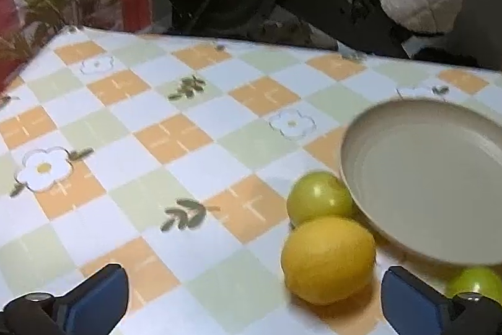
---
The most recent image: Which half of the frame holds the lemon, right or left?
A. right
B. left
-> A. right
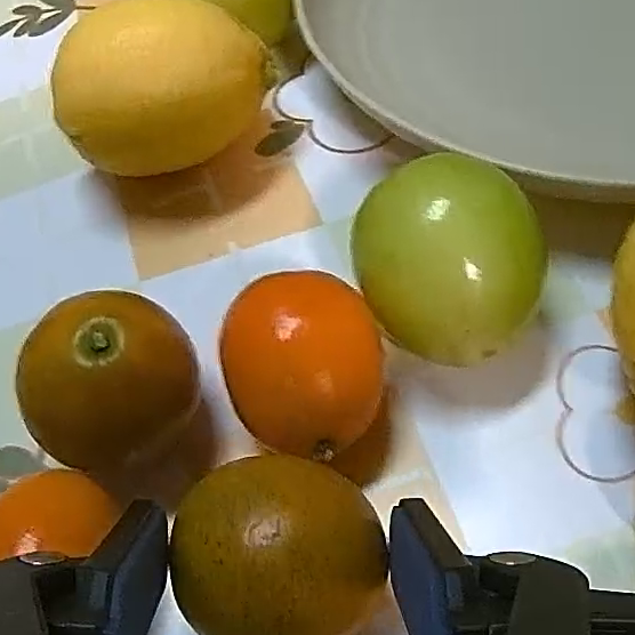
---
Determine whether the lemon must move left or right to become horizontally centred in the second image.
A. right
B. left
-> A. right
